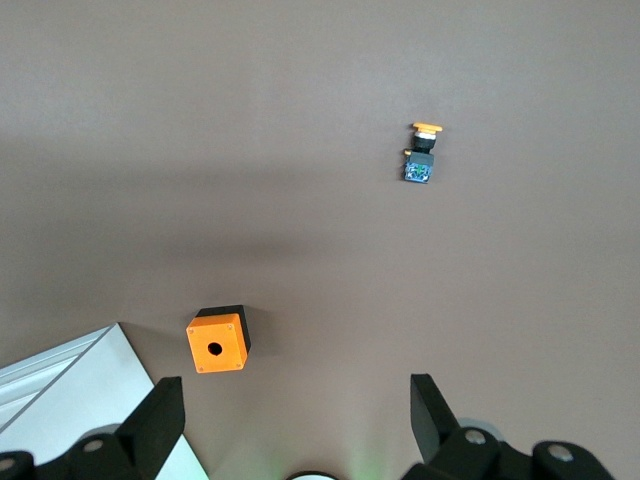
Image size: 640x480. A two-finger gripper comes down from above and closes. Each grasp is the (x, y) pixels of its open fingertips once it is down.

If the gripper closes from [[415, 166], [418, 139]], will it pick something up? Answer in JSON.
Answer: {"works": false, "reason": "too_narrow"}

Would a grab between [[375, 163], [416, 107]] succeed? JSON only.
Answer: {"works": false, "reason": "misses"}

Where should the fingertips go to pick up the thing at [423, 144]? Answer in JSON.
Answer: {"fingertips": [[397, 150], [438, 156]]}

